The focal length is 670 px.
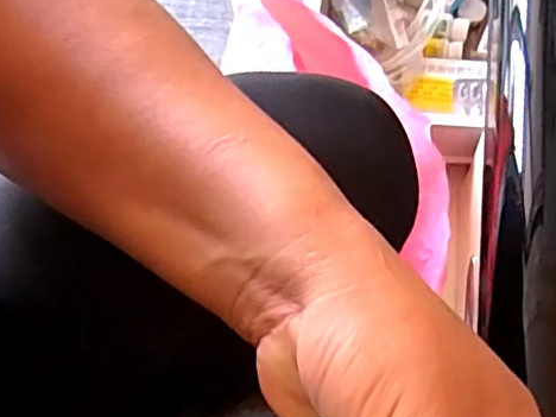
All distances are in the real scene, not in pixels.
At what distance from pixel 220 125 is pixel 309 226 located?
52 millimetres

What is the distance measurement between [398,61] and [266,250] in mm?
483

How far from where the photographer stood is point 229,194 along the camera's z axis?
0.224m

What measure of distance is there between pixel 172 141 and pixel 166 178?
0.043 feet

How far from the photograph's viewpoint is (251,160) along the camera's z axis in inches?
8.84

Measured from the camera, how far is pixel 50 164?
27.1 centimetres

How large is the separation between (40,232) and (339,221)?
165mm

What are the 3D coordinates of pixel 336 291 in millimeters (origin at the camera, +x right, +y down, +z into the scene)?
(18, 25, 195)

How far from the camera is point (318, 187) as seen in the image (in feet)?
0.707

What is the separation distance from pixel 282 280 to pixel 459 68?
0.514m

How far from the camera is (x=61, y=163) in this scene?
0.267 metres

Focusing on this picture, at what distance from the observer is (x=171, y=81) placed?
0.248 meters

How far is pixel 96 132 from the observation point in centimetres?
25.1

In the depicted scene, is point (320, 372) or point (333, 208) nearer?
point (320, 372)

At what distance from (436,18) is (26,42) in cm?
50.0

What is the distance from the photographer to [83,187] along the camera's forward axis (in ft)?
0.863

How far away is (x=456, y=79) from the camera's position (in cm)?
65.4

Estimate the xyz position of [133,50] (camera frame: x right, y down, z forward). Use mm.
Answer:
(-50, -55, 255)

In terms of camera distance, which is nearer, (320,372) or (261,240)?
(320,372)

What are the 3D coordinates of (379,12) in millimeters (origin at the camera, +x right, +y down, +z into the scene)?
(104, -190, 677)
